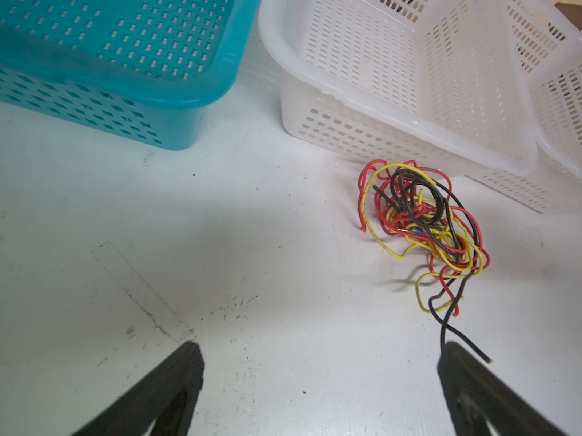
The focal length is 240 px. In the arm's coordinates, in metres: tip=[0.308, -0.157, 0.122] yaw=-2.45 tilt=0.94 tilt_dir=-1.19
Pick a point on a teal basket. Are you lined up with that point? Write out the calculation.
Teal basket: at (44, 61)
Spot straight below the gripper: (263, 345)
Offset right in the picture ≈ -0.116 m
Offset up in the picture ≈ 0.101 m
Picture right, in the arm's axes = (cos(yaw), sin(yaw)) = (cos(-2.45), sin(-2.45)) = (-0.770, -0.638)
Picture up, in the arm's axes = (-sin(yaw), cos(yaw)) = (0.638, -0.770)
Move = offset right × picture right + offset up × picture up = -0.116 × (-0.770, -0.638) + 0.101 × (0.638, -0.770) = (0.154, -0.004) m
New position = tip + move = (0.308, -0.157) + (0.154, -0.004) = (0.462, -0.161) m
Distance to move = √(0.154² + (-0.004)²) = 0.154 m
Lined up (within 0.02 m)? 0.154 ≥ 0.02, so no
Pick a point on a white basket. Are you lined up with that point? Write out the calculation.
White basket: at (401, 85)
Spot straight below the gripper: (263, 345)
Offset right in the picture ≈ 0.162 m
Offset up in the picture ≈ 0.312 m
Picture right, in the arm's axes = (cos(yaw), sin(yaw)) = (cos(-2.45), sin(-2.45)) = (-0.770, -0.638)
Picture up, in the arm's axes = (-sin(yaw), cos(yaw)) = (0.638, -0.770)
Move = offset right × picture right + offset up × picture up = 0.162 × (-0.770, -0.638) + 0.312 × (0.638, -0.770) = (0.074, -0.344) m
New position = tip + move = (0.308, -0.157) + (0.074, -0.344) = (0.382, -0.501) m
Distance to move = √(0.074² + (-0.344)²) = 0.352 m
Lined up (within 0.02 m)? 0.352 ≥ 0.02, so no
